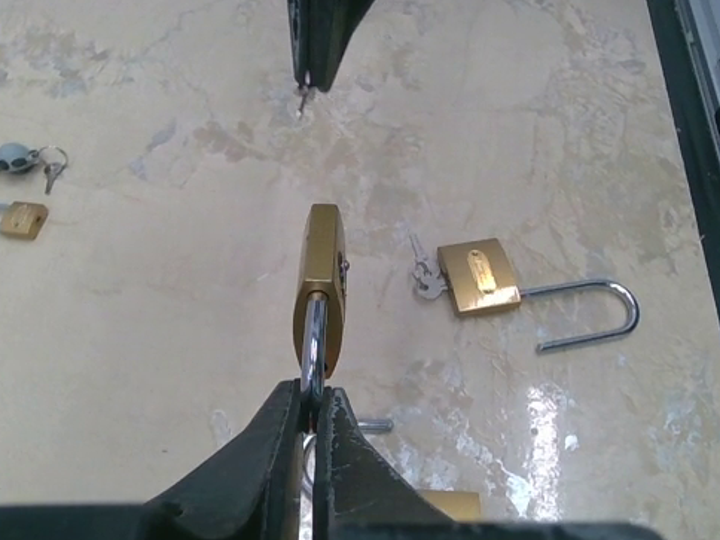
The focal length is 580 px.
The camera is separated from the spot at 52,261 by 43.7 centimeters.
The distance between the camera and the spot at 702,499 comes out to 33.8 centimeters.
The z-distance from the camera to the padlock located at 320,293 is 13.6 centimeters.
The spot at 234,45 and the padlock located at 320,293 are 51.0 centimeters apart.
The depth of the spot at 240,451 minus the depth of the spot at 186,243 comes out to -34.9 centimeters.
